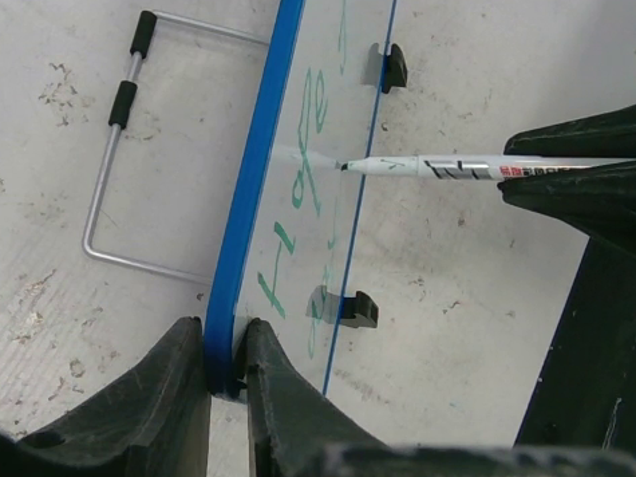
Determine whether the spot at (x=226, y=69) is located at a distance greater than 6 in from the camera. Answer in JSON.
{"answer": true}
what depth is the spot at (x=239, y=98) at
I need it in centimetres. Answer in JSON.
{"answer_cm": 35.7}
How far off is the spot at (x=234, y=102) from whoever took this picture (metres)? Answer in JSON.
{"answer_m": 0.355}
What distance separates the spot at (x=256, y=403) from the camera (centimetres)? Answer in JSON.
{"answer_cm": 9.1}
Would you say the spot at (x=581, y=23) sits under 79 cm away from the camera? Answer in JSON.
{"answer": true}
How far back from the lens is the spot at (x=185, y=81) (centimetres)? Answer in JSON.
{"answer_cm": 34.5}
